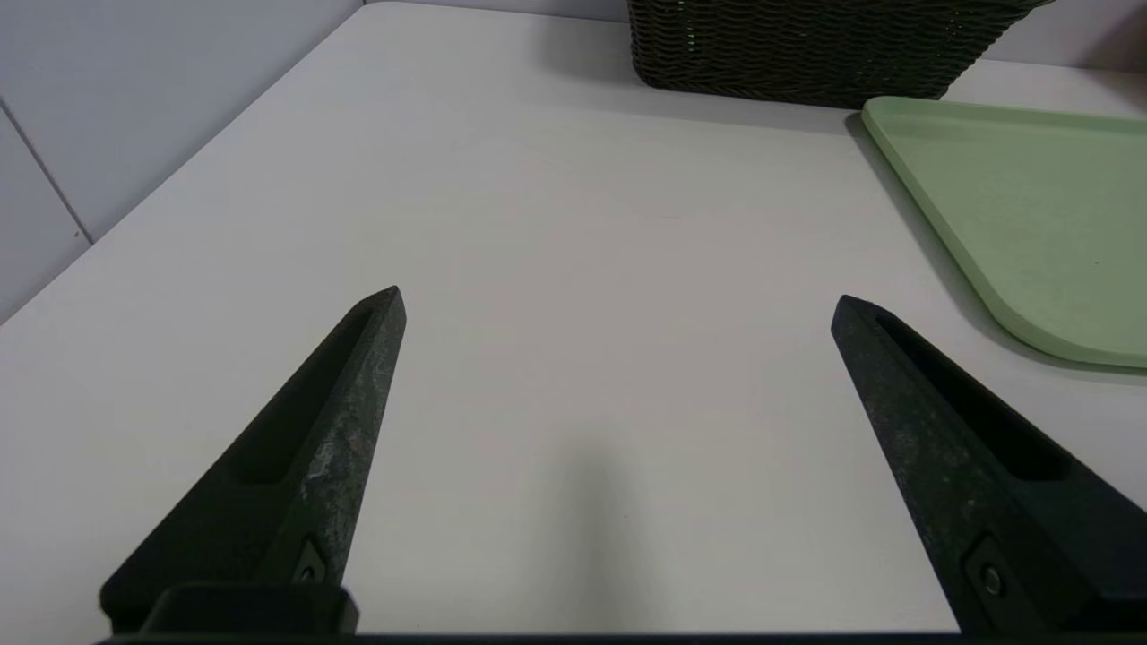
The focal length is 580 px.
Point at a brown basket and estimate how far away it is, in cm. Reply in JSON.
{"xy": [822, 52], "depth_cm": 40.2}
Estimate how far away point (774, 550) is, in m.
0.184
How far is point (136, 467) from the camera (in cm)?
19.1
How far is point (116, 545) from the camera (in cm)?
17.2
